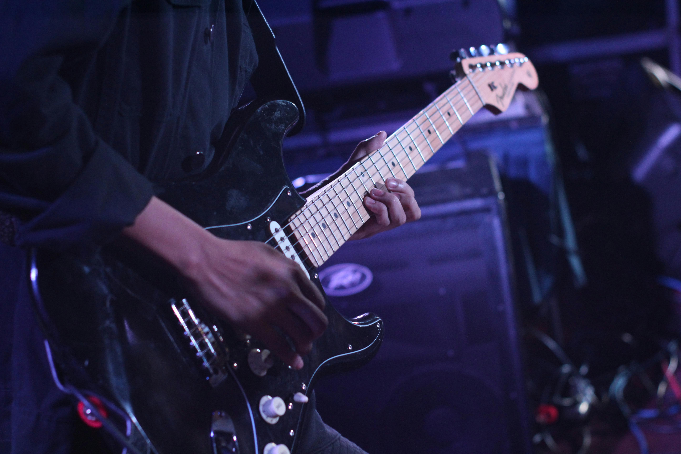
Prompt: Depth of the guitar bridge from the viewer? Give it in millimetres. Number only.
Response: 579

